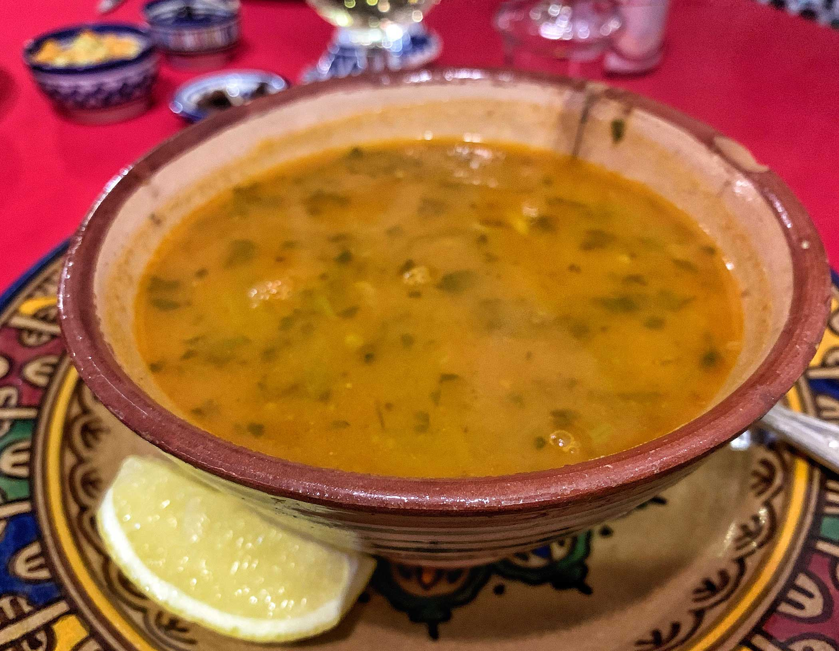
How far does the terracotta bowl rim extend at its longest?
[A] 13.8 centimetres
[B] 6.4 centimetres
A
